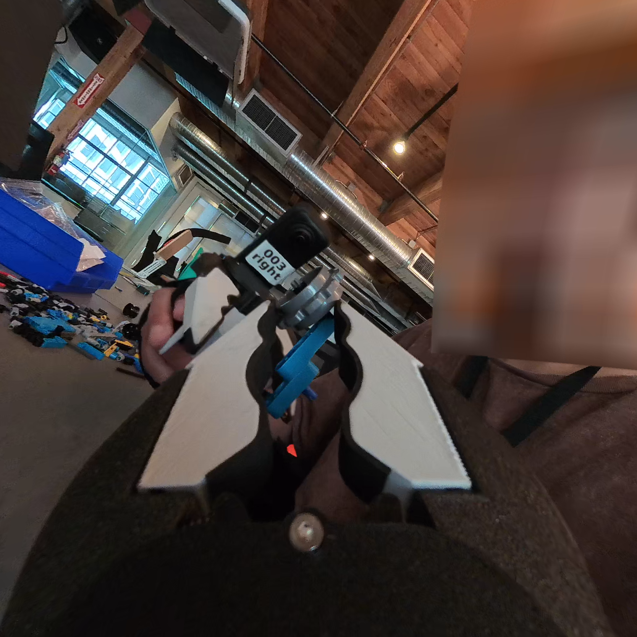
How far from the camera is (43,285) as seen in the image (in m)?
0.51

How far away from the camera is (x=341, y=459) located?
0.252 ft

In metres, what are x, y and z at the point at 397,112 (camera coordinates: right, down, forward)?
(0.788, -2.077, 3.256)

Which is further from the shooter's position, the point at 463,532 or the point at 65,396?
the point at 65,396

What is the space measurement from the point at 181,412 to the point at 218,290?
0.426ft

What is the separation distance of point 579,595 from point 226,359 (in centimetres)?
9.0

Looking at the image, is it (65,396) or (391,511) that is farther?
(65,396)

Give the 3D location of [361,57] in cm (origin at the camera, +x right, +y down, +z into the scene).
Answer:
(37.7, -239.1, 296.9)

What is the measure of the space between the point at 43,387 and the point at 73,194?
6.29 metres

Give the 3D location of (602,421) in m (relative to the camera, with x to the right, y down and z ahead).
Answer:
(0.213, 0.078, 0.235)

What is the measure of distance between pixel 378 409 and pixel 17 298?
1.741ft

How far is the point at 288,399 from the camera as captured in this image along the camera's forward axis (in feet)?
0.44

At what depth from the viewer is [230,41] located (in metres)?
0.73

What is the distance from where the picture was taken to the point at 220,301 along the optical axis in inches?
7.29

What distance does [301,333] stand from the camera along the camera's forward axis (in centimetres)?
34.0

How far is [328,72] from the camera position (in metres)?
3.31

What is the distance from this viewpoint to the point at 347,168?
14.475 feet

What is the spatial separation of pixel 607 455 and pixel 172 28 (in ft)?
3.86

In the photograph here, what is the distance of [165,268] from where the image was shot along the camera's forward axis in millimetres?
2217

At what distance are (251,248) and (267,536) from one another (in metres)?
0.26
